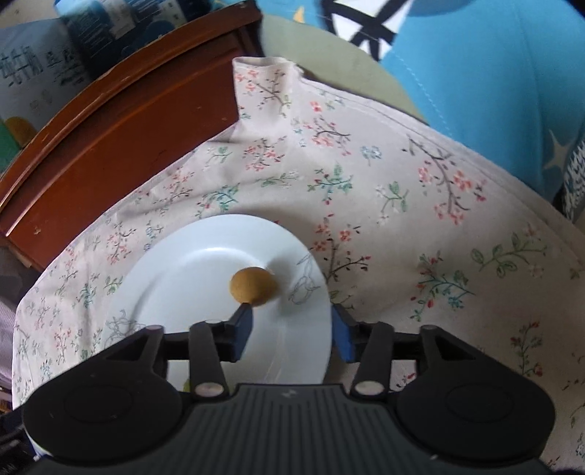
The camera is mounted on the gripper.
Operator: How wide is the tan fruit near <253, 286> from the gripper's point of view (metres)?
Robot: Around 0.030 metres.
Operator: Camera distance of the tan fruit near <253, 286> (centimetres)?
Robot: Around 17.1 centimetres.
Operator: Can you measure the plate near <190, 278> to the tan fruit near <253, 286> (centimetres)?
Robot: Around 7.7 centimetres.
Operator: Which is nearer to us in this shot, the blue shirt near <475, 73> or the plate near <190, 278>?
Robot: The blue shirt.
